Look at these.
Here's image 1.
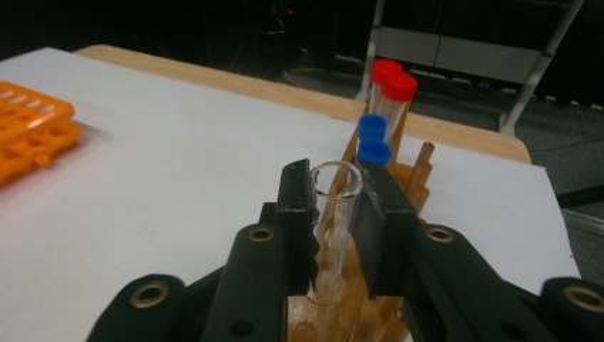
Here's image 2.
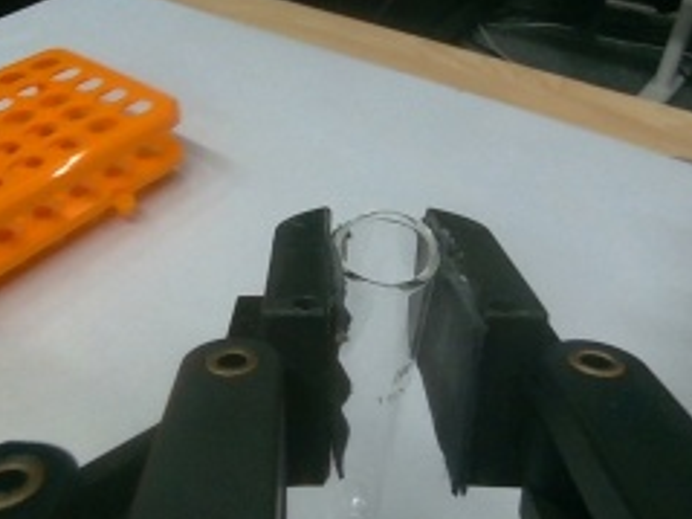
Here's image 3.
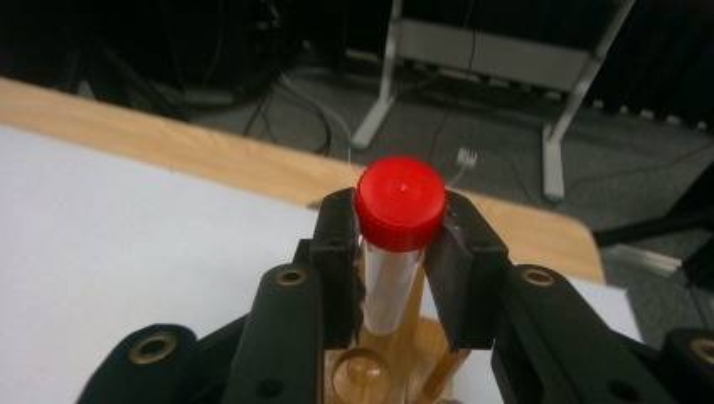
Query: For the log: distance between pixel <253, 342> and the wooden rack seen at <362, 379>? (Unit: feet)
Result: 0.3 feet
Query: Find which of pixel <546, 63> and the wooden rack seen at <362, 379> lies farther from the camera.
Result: Pixel <546, 63>
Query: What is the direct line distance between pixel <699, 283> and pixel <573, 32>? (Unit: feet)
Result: 3.4 feet
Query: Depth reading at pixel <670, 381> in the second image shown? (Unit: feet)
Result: 0.9 feet
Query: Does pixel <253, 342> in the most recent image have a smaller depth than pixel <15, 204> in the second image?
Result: Yes
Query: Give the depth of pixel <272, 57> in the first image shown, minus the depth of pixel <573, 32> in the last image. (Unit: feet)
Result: 1.2 feet
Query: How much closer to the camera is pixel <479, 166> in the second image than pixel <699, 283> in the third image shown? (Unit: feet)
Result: 2.5 feet
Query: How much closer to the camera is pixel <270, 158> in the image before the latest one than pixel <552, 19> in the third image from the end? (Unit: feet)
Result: 3.5 feet
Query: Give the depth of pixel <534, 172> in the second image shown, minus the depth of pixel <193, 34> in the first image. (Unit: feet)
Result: -3.8 feet
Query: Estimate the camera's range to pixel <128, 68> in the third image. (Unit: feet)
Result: 4.4 feet
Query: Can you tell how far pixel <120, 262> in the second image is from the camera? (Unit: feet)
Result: 1.0 feet
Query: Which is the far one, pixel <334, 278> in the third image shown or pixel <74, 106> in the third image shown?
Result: Pixel <74, 106> in the third image shown
